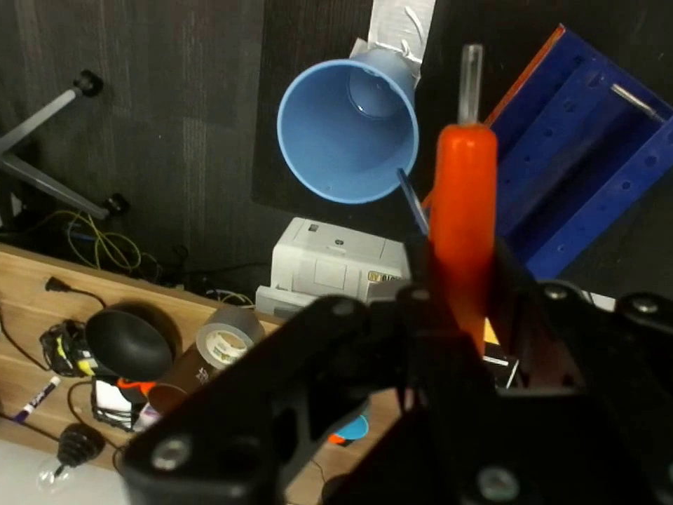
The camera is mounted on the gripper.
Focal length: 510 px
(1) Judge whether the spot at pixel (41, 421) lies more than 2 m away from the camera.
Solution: No.
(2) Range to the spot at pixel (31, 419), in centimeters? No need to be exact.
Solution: 131 cm.
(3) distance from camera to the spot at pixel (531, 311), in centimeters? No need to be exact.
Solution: 12 cm.
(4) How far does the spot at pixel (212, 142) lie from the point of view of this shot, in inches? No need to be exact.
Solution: 63 in.
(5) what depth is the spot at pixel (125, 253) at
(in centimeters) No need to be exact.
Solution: 193 cm.
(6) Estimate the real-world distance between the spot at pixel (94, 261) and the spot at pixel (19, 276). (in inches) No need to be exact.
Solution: 38 in.
